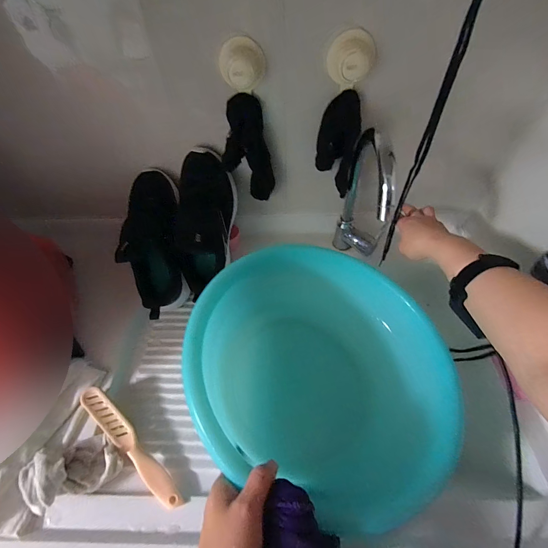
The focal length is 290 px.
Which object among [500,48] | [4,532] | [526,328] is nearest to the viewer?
[526,328]

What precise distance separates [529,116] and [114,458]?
2.810 feet

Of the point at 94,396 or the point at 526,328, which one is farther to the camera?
the point at 94,396

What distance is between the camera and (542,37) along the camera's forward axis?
43.9cm

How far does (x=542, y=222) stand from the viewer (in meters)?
0.513

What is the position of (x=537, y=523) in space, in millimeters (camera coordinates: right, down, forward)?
(349, 332, 380)

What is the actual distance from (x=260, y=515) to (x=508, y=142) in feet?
2.293

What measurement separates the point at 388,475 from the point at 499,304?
1.006 feet

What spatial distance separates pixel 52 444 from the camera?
0.433m

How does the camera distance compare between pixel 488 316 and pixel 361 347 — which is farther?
pixel 361 347

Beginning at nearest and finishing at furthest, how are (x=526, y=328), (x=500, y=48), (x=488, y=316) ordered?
(x=526, y=328)
(x=488, y=316)
(x=500, y=48)

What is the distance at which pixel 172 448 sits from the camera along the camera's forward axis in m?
0.452

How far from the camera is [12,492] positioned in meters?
0.395

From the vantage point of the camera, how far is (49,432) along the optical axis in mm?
436

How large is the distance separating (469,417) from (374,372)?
0.608 feet

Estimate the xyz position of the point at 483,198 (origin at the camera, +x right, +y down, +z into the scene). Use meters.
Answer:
(0.444, -0.160, 0.607)

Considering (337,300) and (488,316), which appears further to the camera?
(337,300)

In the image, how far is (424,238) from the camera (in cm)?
42.7

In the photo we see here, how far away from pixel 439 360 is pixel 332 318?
18.4 cm

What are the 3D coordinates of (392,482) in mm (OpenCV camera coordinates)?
(176, 310, 425)

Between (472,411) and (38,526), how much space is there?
688mm

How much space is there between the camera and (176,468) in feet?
1.408

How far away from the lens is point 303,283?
51.9 cm
